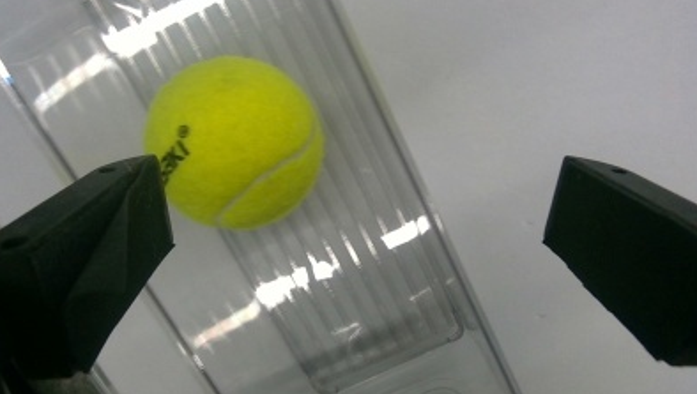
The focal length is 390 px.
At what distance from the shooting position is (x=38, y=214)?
59 mm

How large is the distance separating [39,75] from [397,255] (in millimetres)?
193

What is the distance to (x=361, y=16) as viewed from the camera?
176 mm

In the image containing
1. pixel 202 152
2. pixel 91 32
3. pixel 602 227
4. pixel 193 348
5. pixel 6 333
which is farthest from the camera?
pixel 193 348

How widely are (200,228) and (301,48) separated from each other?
10.2 cm

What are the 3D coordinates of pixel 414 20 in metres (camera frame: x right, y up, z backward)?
(0.031, 0.082, -0.177)

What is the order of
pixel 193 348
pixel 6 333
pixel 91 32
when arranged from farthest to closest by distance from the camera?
pixel 193 348 > pixel 91 32 > pixel 6 333

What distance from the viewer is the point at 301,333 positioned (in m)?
0.211

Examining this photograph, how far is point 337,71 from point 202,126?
83 mm

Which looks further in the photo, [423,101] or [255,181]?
[423,101]

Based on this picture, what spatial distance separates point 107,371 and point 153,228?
0.183 meters

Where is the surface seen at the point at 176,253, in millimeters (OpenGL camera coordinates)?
(-90, -29, -197)

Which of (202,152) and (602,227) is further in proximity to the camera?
(202,152)

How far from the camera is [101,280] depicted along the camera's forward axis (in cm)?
6.5

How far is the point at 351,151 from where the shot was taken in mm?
189

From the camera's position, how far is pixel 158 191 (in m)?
0.084

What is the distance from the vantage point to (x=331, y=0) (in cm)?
17.4

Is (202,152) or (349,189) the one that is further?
(349,189)

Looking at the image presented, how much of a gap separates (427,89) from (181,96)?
0.368 ft

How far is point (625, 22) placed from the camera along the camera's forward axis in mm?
181

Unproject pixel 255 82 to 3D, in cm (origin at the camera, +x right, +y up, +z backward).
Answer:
(-3.1, 3.8, -12.5)

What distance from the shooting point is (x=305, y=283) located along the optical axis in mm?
204
